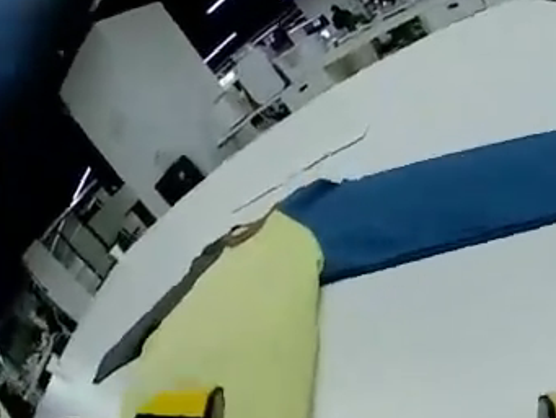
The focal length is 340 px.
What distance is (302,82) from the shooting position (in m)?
2.28

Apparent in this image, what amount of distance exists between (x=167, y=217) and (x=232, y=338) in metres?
1.15

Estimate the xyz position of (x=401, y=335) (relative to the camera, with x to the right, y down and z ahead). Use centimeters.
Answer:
(6.9, 7.3, 17.8)

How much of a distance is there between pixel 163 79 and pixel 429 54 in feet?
9.06

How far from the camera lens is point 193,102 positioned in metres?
3.03

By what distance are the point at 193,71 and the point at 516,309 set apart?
344.8 cm

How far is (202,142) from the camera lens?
2970mm

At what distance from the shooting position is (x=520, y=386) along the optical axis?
0.10 m

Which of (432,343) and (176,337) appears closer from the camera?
(432,343)

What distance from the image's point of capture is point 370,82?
0.77m

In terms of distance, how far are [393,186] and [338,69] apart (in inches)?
92.27

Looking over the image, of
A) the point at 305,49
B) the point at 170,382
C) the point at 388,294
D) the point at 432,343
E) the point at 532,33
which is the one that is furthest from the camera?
the point at 305,49

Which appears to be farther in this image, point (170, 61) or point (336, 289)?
point (170, 61)

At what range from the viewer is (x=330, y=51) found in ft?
7.82

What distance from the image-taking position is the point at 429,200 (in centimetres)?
25.5

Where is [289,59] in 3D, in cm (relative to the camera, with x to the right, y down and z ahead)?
(3.1, -104.7, 227.8)

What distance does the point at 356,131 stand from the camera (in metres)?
0.52

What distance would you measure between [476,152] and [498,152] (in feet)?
0.07

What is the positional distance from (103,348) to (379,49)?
15.367ft

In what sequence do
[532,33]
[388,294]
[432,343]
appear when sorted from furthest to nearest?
[532,33] > [388,294] > [432,343]

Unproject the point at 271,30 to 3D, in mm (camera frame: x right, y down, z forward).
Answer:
(-292, -3134, 5542)

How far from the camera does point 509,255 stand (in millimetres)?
162

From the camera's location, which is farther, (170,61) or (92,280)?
(92,280)
